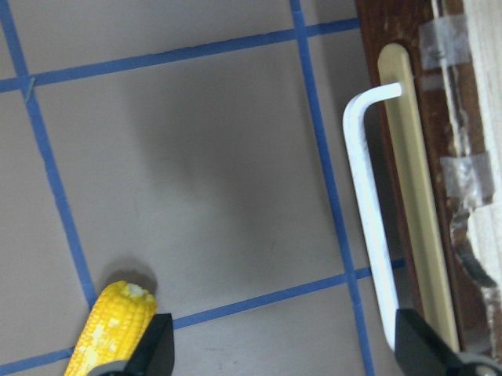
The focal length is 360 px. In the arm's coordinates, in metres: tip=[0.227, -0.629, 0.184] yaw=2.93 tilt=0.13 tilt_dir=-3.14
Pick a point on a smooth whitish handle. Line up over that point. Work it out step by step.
Smooth whitish handle: pixel (358, 152)
Where the gripper would land: (243, 233)
Error right in the image: about 0.070 m
Error up in the image: about 0.074 m
Image right, in the arm's axes = (cos(yaw), sin(yaw)) = (cos(2.93), sin(2.93)) = (-0.978, 0.210)
Image up, in the arm's axes = (-sin(yaw), cos(yaw)) = (-0.210, -0.978)
Move = error right * image right + error up * image up = 0.070 * (-0.978, 0.210) + 0.074 * (-0.210, -0.978) = (-0.084, -0.058) m
New position = tip + move = (0.227, -0.629) + (-0.084, -0.058) = (0.143, -0.687) m
Length of the move = sqrt((-0.084)^2 + (-0.058)^2) = 0.102 m
Lined up already (within 0.02 m)? 0.102 >= 0.02, so no
